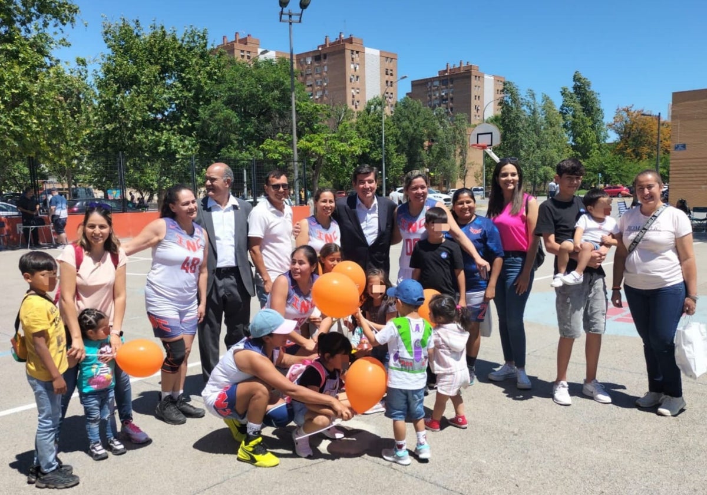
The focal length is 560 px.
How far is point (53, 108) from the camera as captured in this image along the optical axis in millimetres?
18172

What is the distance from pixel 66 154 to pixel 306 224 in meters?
18.8

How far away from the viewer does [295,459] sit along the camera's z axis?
147 inches

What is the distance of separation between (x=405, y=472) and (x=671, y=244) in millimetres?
2628

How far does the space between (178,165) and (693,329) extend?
20.3m

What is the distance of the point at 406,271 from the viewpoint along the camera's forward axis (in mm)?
4902

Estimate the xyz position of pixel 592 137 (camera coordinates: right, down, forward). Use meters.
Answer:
(25.69, -11.88, 59.88)

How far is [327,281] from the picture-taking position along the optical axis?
395cm

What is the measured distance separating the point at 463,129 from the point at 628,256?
2464 inches

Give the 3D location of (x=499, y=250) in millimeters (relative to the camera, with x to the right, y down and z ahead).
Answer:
(1244, 28, 4750)

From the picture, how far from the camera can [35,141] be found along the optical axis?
1773cm

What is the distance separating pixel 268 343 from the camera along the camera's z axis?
3646mm

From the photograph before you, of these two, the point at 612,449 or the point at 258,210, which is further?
the point at 258,210

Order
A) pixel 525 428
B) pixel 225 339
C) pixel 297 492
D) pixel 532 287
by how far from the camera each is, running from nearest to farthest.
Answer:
pixel 297 492
pixel 525 428
pixel 225 339
pixel 532 287

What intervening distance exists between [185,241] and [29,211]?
1700 cm

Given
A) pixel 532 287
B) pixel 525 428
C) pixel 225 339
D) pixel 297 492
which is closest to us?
pixel 297 492

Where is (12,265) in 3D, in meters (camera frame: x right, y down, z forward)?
(-8.70, 0.46, 14.20)

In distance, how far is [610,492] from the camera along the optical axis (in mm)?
3211

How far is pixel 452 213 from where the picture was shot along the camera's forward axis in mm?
5070

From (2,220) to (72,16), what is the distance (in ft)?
27.5

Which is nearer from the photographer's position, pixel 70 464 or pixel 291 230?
pixel 70 464

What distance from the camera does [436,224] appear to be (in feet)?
14.7

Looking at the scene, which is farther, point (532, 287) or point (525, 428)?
point (532, 287)
